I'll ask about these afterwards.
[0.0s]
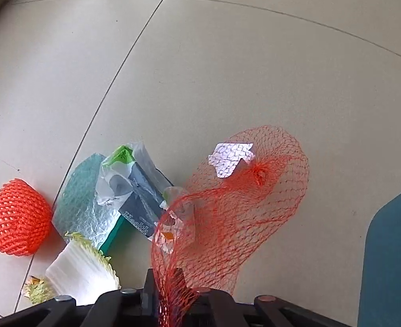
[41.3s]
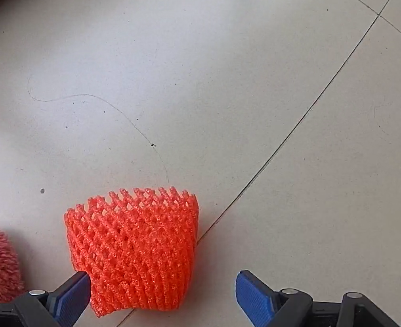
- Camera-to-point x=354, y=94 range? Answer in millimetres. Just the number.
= 304
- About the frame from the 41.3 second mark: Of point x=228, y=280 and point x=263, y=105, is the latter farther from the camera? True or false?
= True
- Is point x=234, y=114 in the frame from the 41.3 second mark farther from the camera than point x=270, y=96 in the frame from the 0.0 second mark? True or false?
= False
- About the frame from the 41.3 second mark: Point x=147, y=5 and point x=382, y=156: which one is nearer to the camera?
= point x=382, y=156
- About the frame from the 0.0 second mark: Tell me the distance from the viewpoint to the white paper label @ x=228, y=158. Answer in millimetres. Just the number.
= 354
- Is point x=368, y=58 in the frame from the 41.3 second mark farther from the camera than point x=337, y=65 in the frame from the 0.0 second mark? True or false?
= False
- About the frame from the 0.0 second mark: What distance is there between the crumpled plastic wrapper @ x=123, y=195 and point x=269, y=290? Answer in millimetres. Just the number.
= 187
